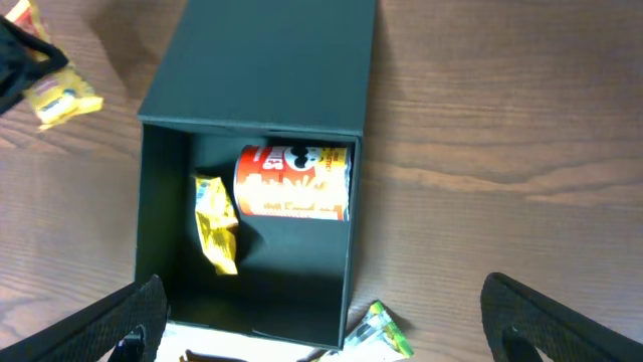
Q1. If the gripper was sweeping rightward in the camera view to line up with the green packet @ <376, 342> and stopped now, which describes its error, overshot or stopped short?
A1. Stopped short.

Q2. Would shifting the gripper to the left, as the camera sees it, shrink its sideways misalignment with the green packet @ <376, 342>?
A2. No.

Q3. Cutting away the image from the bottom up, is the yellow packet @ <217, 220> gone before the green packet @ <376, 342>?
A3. No.

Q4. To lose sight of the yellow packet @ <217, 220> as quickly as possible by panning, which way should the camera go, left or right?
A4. Right.

